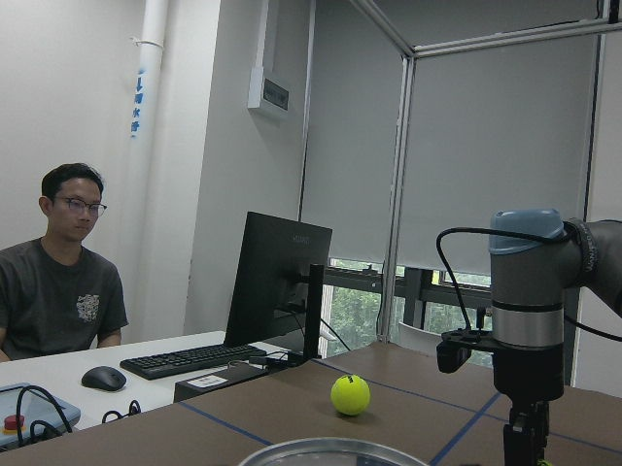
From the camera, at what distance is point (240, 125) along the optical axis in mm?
2559

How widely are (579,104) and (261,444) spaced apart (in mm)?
2384

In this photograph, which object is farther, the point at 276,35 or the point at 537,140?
the point at 276,35

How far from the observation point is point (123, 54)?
2.588 m

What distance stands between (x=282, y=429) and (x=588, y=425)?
591 mm

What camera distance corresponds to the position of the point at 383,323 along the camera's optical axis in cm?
136.5

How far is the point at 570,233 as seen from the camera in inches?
19.29

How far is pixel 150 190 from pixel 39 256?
1.069 m

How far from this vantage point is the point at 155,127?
2.509 meters

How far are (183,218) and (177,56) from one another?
90.1cm

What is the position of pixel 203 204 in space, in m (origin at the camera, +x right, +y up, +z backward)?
(-0.564, 0.161, -2.368)

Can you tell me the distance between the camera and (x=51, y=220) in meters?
1.499

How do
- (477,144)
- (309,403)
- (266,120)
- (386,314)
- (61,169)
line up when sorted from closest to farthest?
1. (309,403)
2. (386,314)
3. (61,169)
4. (477,144)
5. (266,120)

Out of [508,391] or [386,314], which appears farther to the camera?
[386,314]

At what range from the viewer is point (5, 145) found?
2118 mm

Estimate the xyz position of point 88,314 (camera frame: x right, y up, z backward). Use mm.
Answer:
(-776, -277, -1576)

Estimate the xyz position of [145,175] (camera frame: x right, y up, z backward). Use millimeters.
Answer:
(-900, 325, -2451)

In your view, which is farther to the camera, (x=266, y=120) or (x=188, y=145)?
(x=266, y=120)

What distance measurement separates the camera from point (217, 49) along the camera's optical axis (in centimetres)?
236.3

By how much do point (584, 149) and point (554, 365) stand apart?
7.133ft

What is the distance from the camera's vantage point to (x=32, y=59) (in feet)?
7.187

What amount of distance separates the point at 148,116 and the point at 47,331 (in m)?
1.344

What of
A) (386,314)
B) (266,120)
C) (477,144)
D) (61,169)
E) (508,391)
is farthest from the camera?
(266,120)
